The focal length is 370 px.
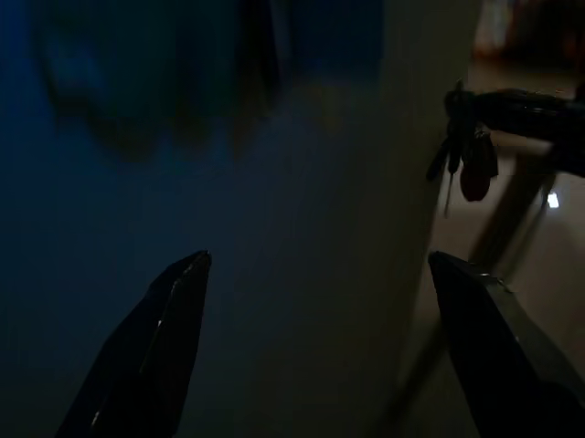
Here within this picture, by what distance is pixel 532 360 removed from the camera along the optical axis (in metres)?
0.07

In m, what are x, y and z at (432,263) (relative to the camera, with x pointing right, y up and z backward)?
(0.043, -0.013, -0.111)

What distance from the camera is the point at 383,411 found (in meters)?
0.86

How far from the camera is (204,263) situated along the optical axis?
0.11m

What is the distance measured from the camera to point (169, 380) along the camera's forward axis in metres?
0.08

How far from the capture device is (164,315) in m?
0.08

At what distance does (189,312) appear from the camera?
0.09 m

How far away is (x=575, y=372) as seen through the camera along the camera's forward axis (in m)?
0.06

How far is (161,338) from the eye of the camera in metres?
0.07

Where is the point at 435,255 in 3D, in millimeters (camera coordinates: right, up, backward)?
(43, -11, -110)

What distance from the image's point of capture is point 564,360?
0.07 meters
